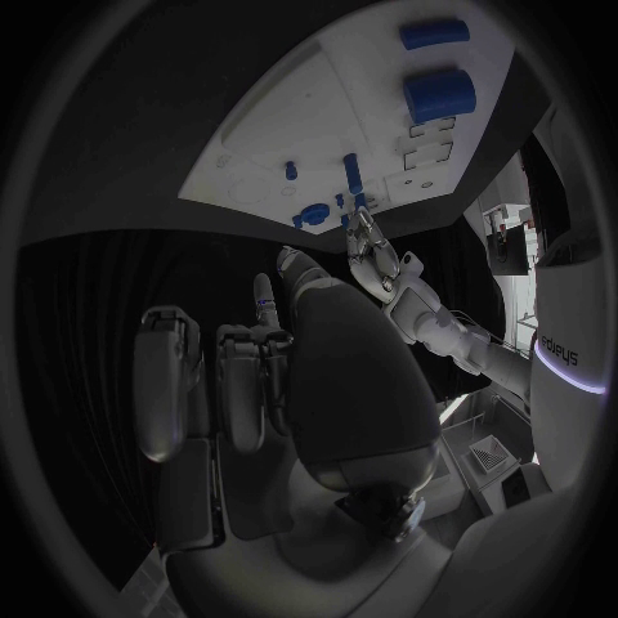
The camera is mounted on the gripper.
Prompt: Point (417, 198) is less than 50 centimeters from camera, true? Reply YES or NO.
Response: YES.

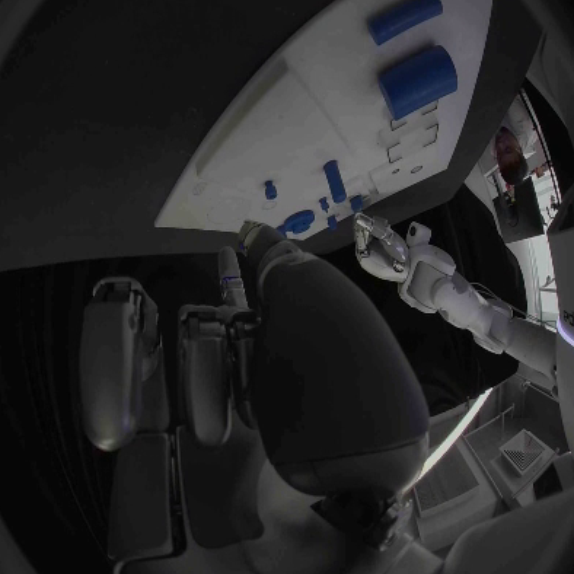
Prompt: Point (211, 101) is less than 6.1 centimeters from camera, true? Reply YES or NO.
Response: NO.

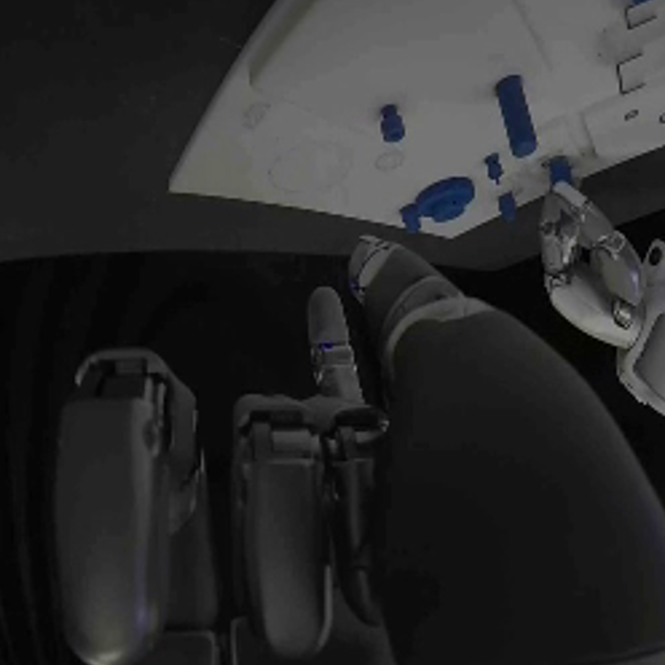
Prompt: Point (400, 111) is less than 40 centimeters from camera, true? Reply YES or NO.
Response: YES.

